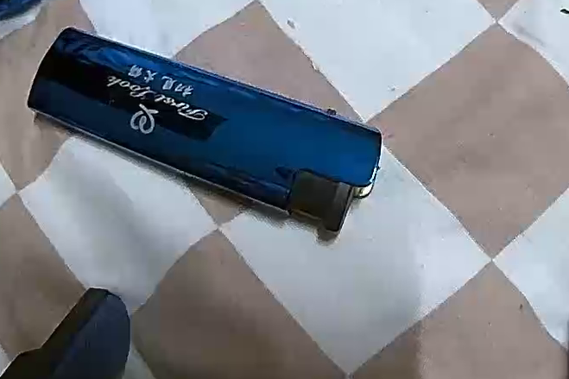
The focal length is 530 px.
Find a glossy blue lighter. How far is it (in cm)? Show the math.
Location: (205, 123)
Edges: (186, 178), (224, 77)
Size in the image = sqrt((224 - 186)^2 + (178 - 77)^2) = 108 px
Real size: about 2.4 cm
Distance from the camera = focal length * real size / size in the image = 530 * 2.4 / 108 = 11.8 cm
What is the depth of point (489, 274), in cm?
12.0
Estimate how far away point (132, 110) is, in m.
0.115
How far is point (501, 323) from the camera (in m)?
0.117
